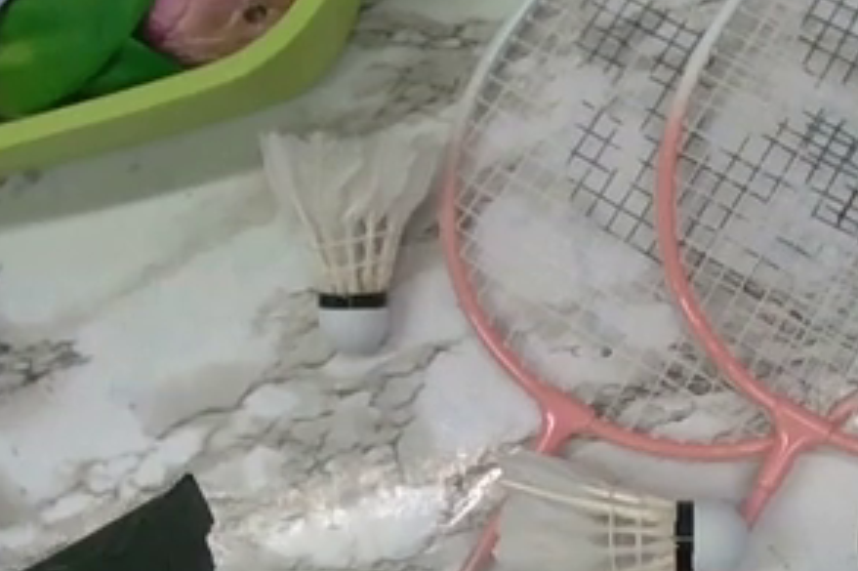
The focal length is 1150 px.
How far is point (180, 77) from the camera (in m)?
0.386
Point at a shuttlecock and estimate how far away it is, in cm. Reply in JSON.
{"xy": [352, 194], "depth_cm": 41.1}
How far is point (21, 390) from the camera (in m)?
0.472
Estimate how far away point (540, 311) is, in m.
0.440
